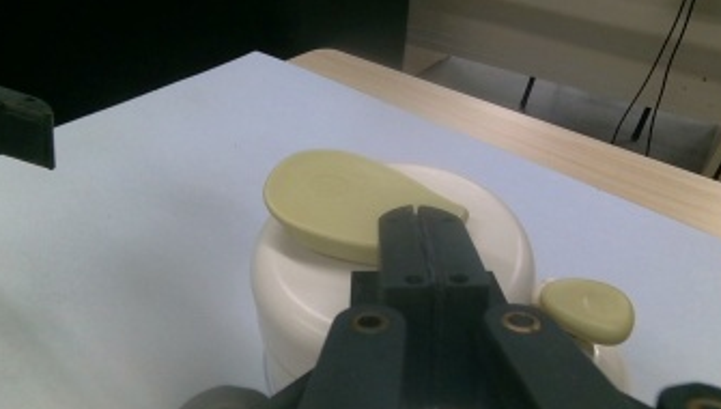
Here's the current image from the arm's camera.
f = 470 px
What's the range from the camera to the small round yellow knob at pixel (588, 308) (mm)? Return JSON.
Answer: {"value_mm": 110}
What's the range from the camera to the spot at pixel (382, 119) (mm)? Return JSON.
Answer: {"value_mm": 409}
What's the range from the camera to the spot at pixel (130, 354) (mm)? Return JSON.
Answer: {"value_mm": 235}
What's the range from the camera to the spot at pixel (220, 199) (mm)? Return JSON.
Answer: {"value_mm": 332}
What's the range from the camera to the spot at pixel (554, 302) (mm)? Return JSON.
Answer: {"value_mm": 113}
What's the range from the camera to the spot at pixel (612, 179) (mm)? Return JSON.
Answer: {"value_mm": 368}
